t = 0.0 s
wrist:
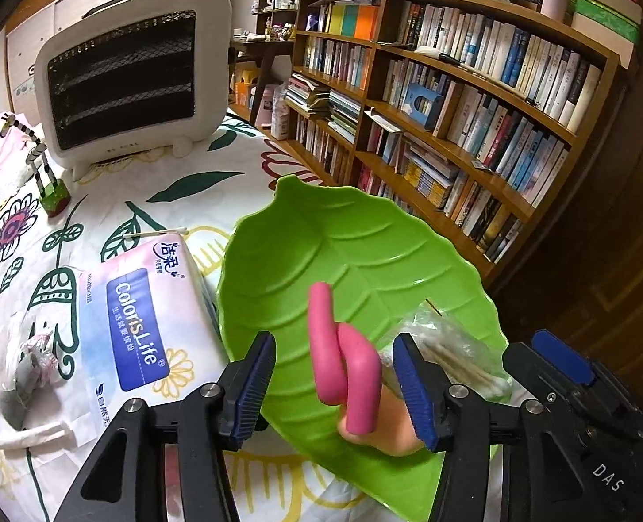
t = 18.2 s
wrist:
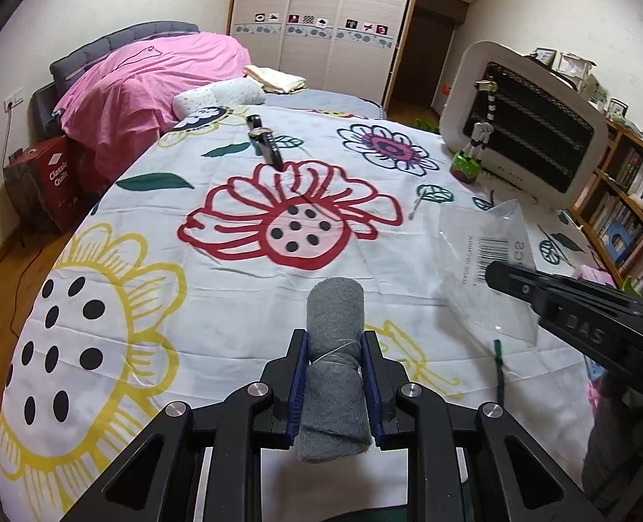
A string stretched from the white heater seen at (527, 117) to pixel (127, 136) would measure 139.1 cm.
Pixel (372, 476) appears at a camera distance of 10.8 cm.
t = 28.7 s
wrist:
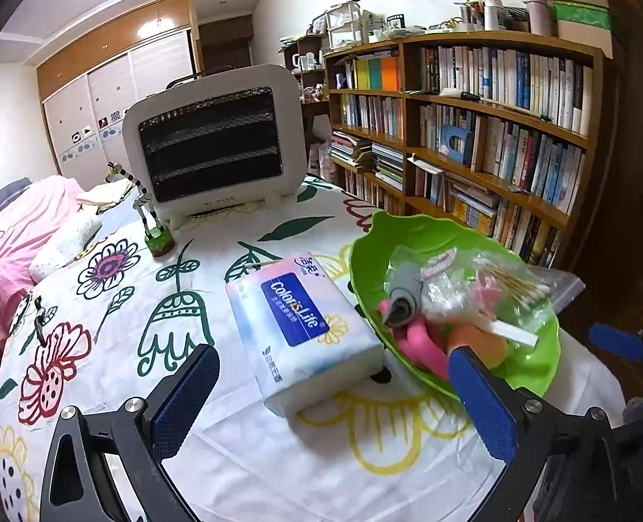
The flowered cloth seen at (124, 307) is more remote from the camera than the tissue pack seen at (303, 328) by 9.6 cm.
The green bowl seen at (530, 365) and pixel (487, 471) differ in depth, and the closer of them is pixel (487, 471).
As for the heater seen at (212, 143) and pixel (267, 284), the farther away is the heater seen at (212, 143).
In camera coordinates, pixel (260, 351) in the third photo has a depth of 17.8 cm.
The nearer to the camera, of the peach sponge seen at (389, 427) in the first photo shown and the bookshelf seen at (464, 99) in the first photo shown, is the peach sponge.
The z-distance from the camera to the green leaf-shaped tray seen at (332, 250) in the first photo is 22.6 cm.
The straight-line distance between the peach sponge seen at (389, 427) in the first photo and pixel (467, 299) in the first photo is 11.0 cm.
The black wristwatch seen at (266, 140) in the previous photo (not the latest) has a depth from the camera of 32.9 cm.
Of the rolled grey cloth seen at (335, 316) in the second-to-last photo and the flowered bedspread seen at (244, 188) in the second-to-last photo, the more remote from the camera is the flowered bedspread.
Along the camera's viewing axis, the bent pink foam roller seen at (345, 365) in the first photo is 11.8 cm out.
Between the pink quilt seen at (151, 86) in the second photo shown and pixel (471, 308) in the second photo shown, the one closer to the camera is pixel (471, 308) in the second photo shown.
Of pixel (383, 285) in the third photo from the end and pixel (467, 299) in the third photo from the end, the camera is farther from pixel (383, 285) in the third photo from the end.
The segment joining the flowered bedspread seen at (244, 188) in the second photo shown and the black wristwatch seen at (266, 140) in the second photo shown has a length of 11.7 cm.
